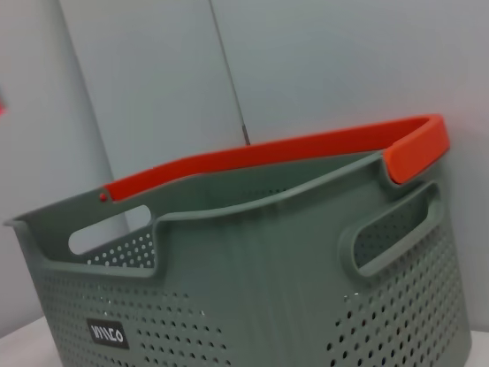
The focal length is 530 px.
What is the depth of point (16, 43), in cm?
86.7
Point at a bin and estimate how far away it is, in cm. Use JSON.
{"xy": [280, 296], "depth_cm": 29.0}
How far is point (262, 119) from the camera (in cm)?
58.2
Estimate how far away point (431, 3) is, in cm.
40.4
